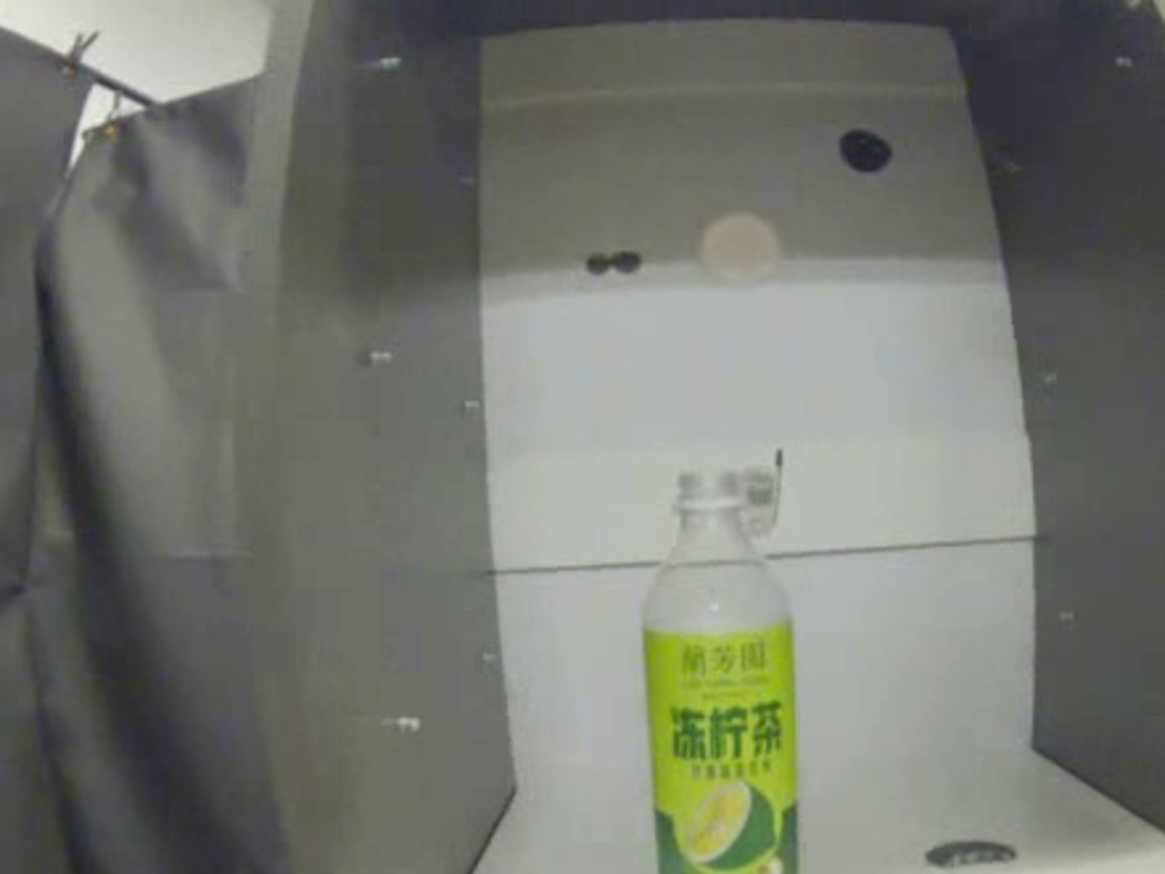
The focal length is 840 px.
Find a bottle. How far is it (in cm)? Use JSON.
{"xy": [722, 635], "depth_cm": 33.1}
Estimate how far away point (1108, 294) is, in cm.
40.6
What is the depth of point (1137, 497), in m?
0.403
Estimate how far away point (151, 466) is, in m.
0.884
